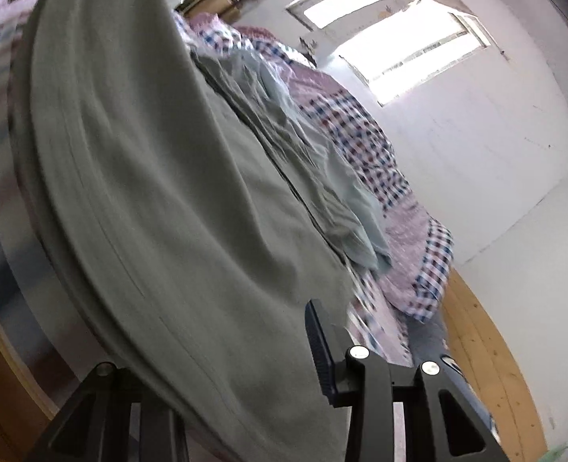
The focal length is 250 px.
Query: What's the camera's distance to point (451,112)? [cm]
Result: 113.6
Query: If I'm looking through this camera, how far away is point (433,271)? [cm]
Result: 77.9
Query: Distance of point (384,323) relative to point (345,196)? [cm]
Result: 42.2
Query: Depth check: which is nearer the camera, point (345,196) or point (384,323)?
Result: point (384,323)
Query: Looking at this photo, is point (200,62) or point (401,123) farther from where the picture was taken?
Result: point (401,123)
